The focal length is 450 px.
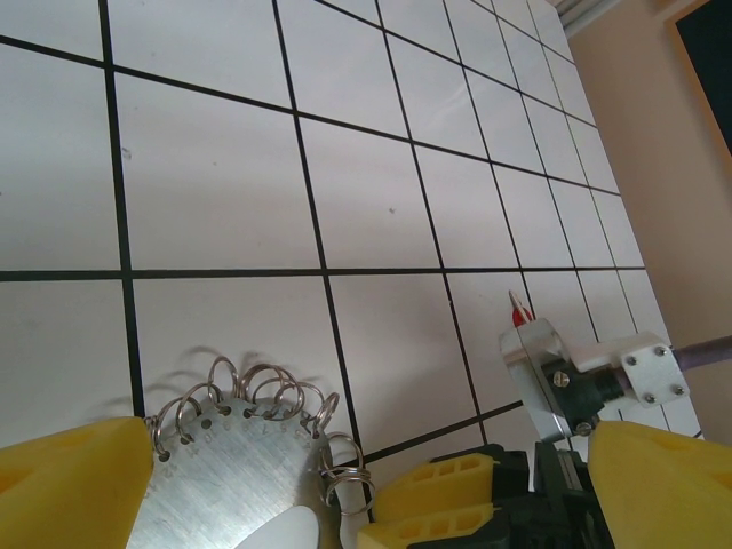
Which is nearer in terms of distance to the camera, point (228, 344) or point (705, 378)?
point (228, 344)

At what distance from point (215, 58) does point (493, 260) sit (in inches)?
9.39

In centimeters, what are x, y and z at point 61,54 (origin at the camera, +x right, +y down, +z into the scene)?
(-13.1, -9.7, 19.4)

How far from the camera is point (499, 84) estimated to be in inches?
18.02

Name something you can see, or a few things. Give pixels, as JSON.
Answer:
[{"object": "keyring", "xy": [229, 475]}]

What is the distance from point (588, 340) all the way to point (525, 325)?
0.262 metres

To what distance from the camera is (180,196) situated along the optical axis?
0.210 meters

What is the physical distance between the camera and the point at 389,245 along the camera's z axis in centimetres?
28.7

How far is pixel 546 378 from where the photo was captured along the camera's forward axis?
165 millimetres

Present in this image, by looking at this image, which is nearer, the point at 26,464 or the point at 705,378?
the point at 26,464

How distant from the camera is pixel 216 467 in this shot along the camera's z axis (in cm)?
18.4

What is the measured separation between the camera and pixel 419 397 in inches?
10.43

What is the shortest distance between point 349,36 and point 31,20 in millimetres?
199

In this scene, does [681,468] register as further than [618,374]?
No

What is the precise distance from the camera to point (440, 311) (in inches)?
11.78

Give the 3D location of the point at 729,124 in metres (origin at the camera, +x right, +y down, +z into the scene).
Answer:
(0.464, -0.194, 0.570)

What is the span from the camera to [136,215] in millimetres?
194

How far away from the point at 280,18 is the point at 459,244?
0.193m
